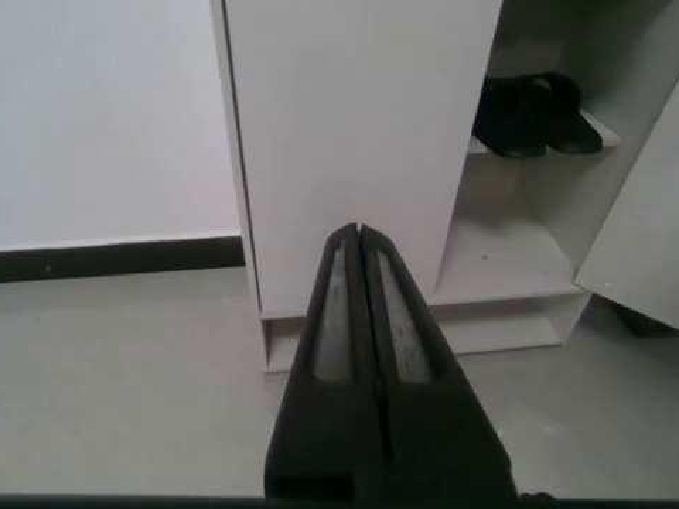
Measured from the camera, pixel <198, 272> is 95.8 centimeters away.
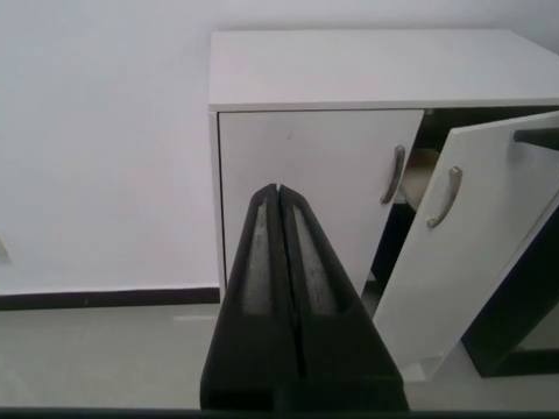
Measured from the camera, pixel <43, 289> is 108.5 centimeters away.
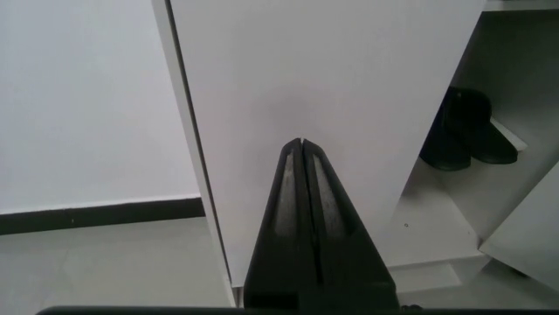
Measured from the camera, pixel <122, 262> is 72.4 centimeters away.
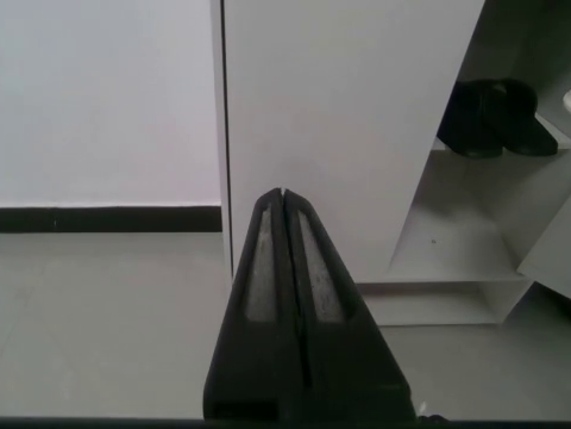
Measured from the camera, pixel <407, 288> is 86.3 centimeters away.
